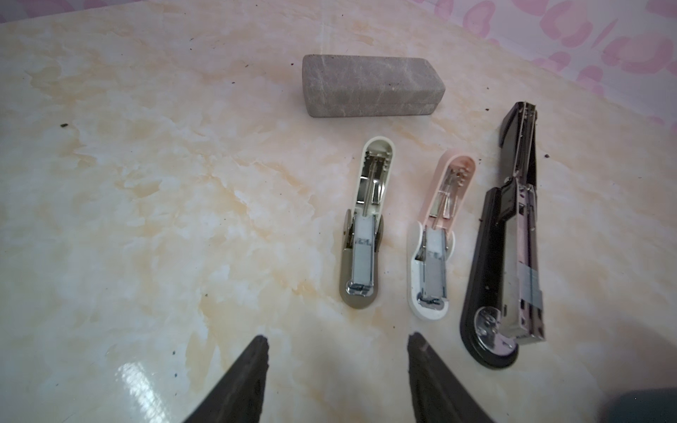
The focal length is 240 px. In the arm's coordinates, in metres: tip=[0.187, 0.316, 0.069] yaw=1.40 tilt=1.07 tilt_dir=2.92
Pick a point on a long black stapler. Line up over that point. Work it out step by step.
Long black stapler: at (513, 256)
Where the gripper would land: (324, 361)
Error right in the image ~ 0.133 m
Error up in the image ~ 0.058 m
Image right, in the arm's axes = (cos(yaw), sin(yaw)) = (cos(1.40), sin(1.40)) = (0.170, 0.985)
Image up, in the arm's axes = (-sin(yaw), cos(yaw)) = (-0.985, 0.170)
Move = error right * image right + error up * image up = 0.133 * (0.170, 0.985) + 0.058 * (-0.985, 0.170) = (-0.035, 0.141) m
New position = tip + move = (0.187, 0.316) + (-0.035, 0.141) = (0.152, 0.457) m
Distance to move = sqrt((-0.035)**2 + 0.141**2) = 0.145 m
Already lined up (within 0.02 m)? 0.145 >= 0.02, so no
